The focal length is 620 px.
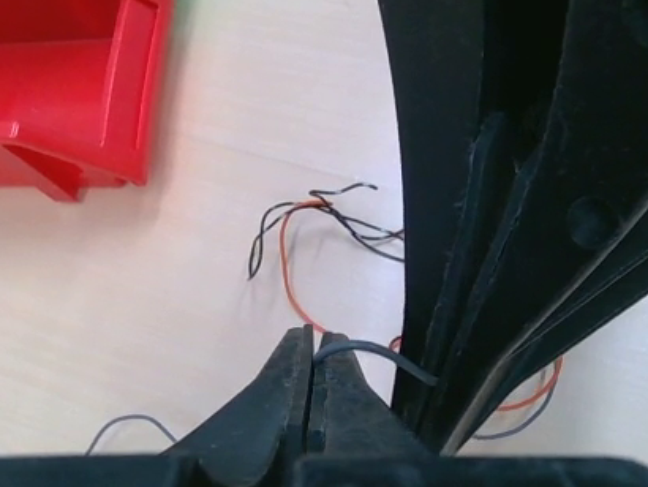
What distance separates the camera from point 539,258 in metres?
0.101

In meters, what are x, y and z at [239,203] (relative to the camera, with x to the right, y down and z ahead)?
(-0.046, -0.022, 0.342)

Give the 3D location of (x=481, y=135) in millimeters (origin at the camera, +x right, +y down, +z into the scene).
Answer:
(25, -17, 100)

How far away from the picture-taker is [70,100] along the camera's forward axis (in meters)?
0.380

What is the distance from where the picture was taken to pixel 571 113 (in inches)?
3.34

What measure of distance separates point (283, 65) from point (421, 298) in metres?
0.275

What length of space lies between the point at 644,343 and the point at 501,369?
0.192m

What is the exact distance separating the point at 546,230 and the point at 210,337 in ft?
0.802

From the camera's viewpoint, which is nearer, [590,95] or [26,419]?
[590,95]

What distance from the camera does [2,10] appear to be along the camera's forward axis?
14.64 inches

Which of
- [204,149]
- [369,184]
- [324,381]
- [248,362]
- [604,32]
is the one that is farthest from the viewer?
[204,149]

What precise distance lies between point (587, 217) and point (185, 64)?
32.7 cm

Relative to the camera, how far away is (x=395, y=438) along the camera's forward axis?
81 mm

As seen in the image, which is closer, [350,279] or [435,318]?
[435,318]

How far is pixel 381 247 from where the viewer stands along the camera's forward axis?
1.054 ft

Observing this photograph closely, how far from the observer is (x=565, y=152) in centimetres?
8.9

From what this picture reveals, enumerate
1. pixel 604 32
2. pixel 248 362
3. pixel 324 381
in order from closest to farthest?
pixel 604 32
pixel 324 381
pixel 248 362

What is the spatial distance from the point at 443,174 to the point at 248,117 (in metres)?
0.266

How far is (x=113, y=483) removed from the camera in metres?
0.033

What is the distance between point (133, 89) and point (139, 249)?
8.5 cm

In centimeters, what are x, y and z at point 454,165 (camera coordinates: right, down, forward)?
(2.2, -1.3, 10.6)

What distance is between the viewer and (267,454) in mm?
75

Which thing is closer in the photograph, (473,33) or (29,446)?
(473,33)
